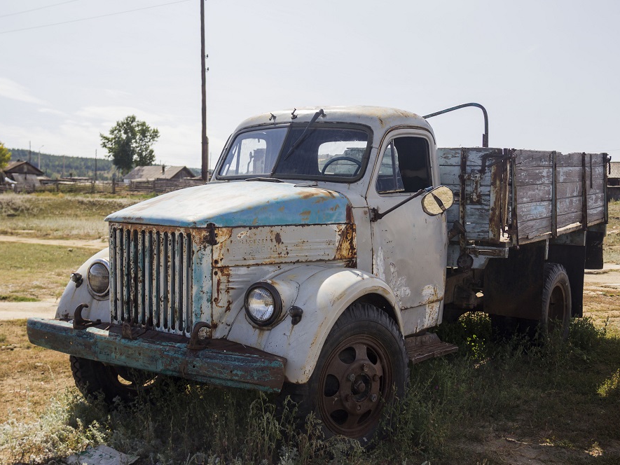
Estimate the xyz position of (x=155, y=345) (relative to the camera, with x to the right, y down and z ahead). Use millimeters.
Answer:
(-879, 645, 3564)

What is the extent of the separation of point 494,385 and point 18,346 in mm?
4869

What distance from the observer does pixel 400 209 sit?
4.78 metres

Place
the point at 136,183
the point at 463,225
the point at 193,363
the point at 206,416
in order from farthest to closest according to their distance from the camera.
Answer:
the point at 136,183, the point at 463,225, the point at 206,416, the point at 193,363

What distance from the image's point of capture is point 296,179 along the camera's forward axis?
4.69m

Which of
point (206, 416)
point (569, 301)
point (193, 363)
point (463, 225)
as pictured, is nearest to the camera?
point (193, 363)

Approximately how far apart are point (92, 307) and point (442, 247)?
2.83m

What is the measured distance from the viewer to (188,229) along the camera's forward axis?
3.64 metres

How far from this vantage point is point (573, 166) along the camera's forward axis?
678 centimetres

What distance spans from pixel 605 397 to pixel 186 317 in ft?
12.0

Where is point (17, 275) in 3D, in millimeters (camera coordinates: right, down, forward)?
(-5641, 832, 12033)

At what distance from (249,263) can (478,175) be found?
8.18 ft

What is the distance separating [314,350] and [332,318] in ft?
0.72

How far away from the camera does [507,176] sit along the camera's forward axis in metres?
5.38

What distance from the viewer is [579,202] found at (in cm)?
714

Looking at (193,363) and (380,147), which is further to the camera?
(380,147)

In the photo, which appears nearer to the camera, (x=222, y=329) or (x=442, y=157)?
(x=222, y=329)

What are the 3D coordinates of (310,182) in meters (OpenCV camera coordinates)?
(0.00, -0.37, 4.62)

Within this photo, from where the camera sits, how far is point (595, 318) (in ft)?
26.8

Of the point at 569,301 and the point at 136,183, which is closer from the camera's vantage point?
the point at 569,301

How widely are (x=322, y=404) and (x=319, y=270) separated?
0.81 meters

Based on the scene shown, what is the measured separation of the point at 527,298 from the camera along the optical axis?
247 inches

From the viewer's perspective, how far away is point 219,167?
541 cm
